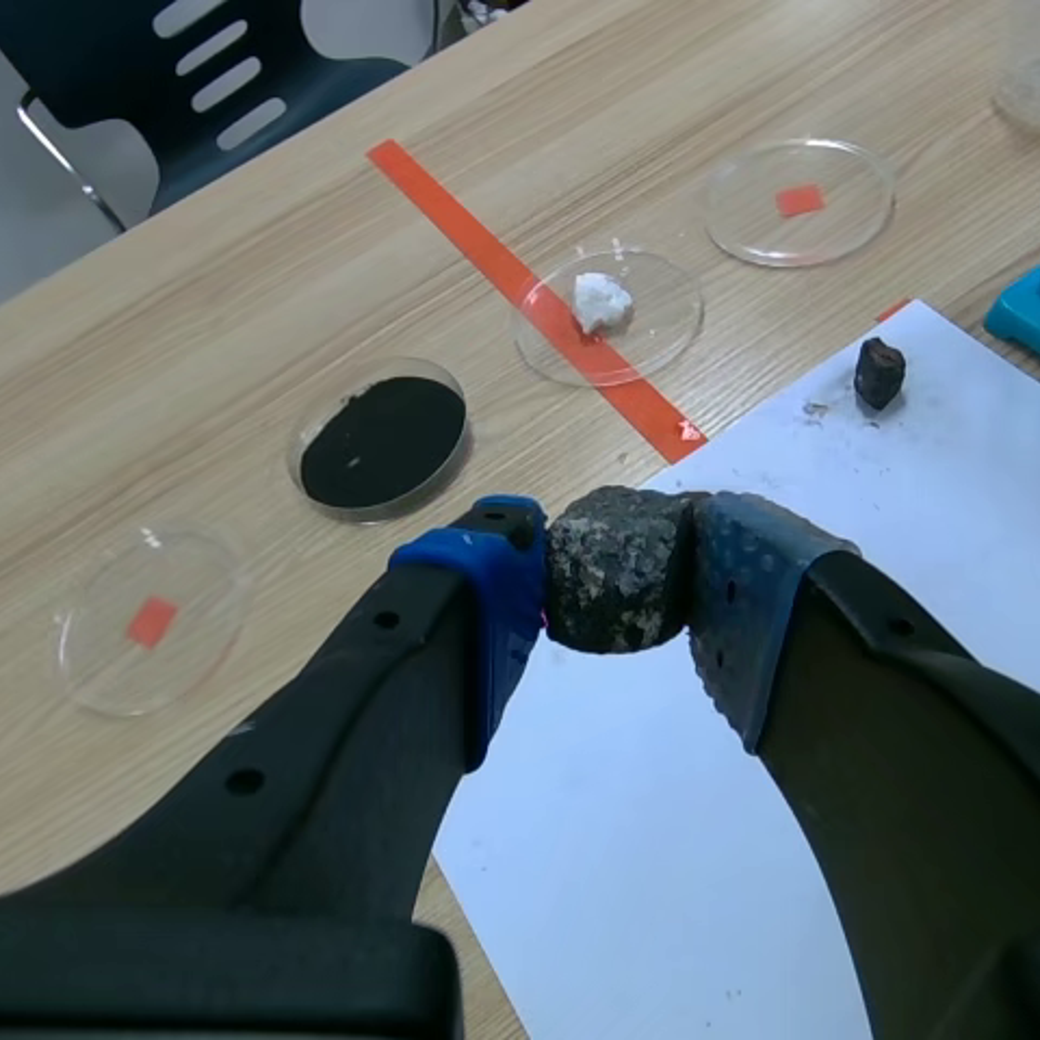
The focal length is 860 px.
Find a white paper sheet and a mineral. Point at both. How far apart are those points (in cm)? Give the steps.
White paper sheet: at (967, 544), depth ~ 31.2 cm
Mineral: at (609, 560), depth ~ 13.5 cm
Gap in the image plane ~ 14.6 cm
Depth gap = 31.2 - 13.5 = 17.7 cm
Straight-line distance = sqrt(gap in the image plane**2 + depth gap**2) = sqrt(14.6**2 + 17.7**2) = 22.9 cm
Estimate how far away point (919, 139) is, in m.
0.432
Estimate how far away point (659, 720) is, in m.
0.303
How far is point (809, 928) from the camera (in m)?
0.258
